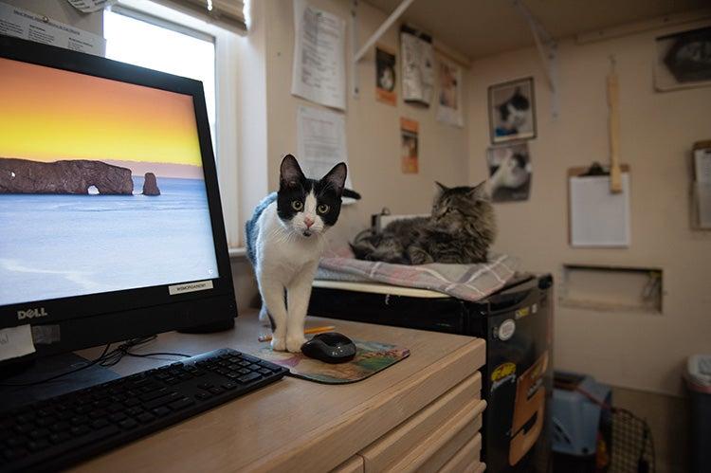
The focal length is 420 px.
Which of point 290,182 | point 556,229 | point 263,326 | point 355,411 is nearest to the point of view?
point 355,411

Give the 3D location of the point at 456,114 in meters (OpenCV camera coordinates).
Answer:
(0.53, -0.64, 2.19)

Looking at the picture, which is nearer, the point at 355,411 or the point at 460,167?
the point at 355,411

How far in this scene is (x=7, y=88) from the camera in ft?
1.72

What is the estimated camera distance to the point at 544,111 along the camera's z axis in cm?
209

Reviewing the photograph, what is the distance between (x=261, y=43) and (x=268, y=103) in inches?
7.1

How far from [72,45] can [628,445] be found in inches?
90.2

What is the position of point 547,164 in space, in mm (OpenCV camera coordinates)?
(960, -360, 2082)

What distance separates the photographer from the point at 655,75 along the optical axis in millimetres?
1817

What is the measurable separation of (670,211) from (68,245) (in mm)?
2144

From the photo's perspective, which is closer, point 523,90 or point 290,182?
point 290,182

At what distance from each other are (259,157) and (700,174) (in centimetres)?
176

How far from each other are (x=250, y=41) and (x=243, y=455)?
119 centimetres

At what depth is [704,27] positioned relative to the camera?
1727 millimetres

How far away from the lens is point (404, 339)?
2.88ft

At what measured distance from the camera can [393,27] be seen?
1.74 meters

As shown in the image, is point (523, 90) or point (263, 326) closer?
point (263, 326)

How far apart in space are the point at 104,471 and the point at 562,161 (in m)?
2.15

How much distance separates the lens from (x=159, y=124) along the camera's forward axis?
2.21 feet

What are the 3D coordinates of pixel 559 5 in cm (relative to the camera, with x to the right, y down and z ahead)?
(82, -93, 167)

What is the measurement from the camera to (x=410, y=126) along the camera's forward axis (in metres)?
1.85

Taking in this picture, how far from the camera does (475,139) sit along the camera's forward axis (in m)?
2.30

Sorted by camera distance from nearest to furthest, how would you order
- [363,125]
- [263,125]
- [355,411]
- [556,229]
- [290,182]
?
1. [355,411]
2. [290,182]
3. [263,125]
4. [363,125]
5. [556,229]
